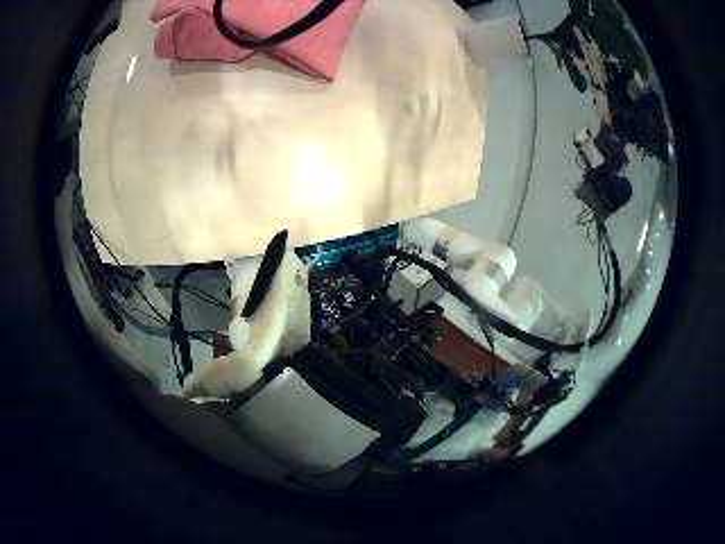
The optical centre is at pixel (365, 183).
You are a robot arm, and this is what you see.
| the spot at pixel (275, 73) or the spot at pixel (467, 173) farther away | The spot at pixel (467, 173) |
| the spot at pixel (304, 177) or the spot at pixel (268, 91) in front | The spot at pixel (268, 91) |
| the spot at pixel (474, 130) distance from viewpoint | 21.7 inches |
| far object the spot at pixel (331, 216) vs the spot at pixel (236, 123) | The spot at pixel (331, 216) |
